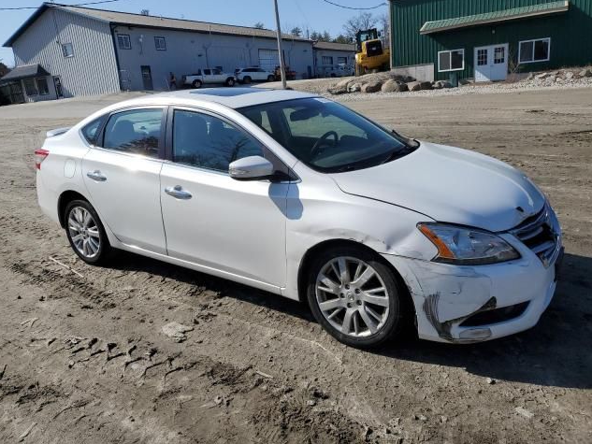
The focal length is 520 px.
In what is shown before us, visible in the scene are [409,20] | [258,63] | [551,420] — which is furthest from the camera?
[258,63]

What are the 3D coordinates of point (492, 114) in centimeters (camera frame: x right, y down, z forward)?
(525, -287, 1393)

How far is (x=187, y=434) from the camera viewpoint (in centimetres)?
282

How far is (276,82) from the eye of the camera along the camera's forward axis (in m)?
46.9

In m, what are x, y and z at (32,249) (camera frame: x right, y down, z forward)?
(-3.03, 0.31, 5.99)

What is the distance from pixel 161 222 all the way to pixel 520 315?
2785 mm

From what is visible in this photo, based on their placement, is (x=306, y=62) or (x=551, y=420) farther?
(x=306, y=62)

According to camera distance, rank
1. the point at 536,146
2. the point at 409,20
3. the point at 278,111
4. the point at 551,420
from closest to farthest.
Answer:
the point at 551,420
the point at 278,111
the point at 536,146
the point at 409,20

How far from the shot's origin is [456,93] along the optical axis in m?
24.0

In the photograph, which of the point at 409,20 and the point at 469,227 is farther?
the point at 409,20

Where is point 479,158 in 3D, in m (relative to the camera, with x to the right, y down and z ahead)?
(1.48, -0.51, 4.22)

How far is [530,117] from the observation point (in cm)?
1276

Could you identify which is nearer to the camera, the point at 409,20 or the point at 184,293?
the point at 184,293

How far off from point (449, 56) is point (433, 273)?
34875 millimetres

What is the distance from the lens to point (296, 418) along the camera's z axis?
289 centimetres

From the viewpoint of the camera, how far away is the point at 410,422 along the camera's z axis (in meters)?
2.80

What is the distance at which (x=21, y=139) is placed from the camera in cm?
1724

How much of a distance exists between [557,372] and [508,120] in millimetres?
10793

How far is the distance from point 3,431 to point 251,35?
187 ft

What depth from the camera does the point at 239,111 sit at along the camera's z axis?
4038 millimetres

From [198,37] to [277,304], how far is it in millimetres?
51182

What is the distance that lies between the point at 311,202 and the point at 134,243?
2.01 m

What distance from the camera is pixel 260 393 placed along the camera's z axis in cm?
312
